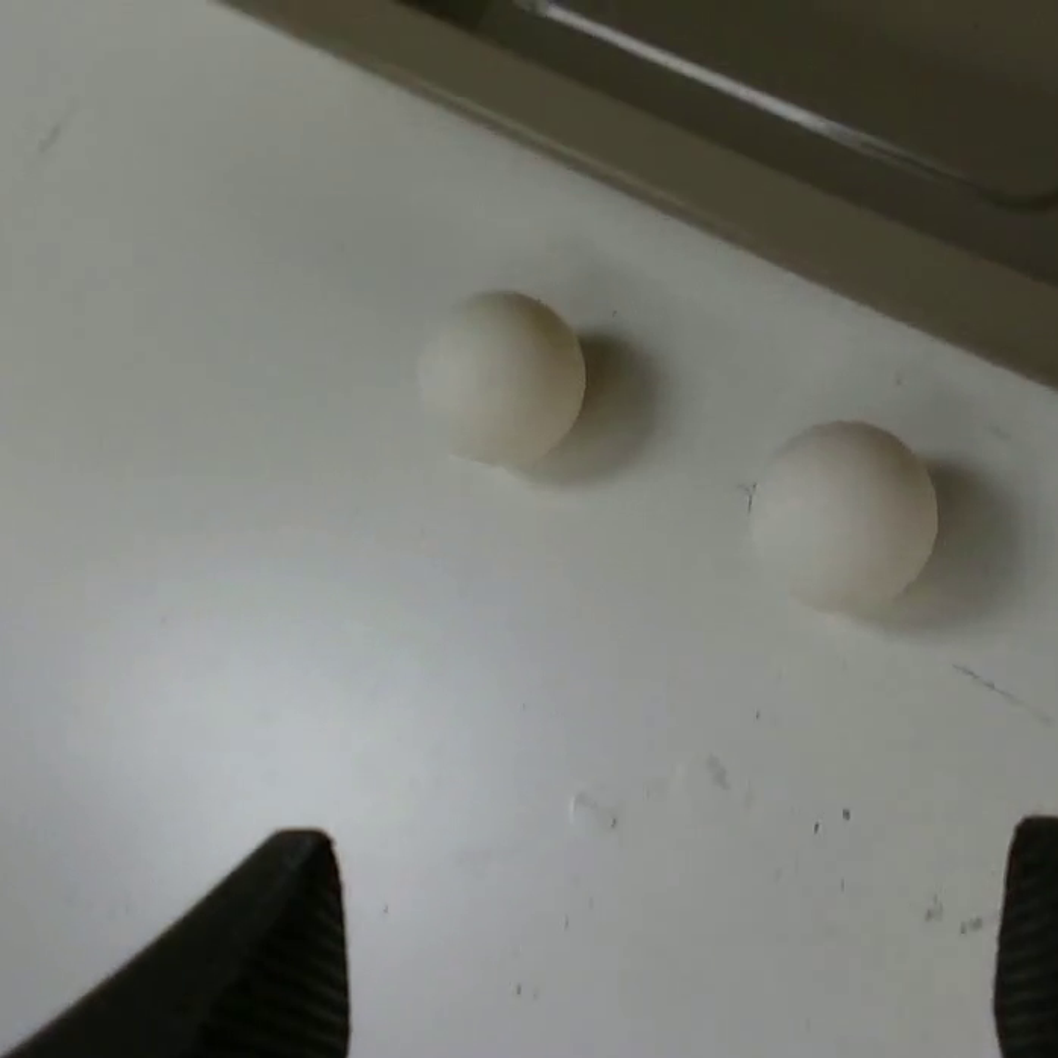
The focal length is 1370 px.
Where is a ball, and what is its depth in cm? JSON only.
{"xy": [503, 369], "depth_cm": 31.0}
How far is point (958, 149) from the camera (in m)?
0.331
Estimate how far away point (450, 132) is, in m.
0.377
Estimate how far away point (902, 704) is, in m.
0.303
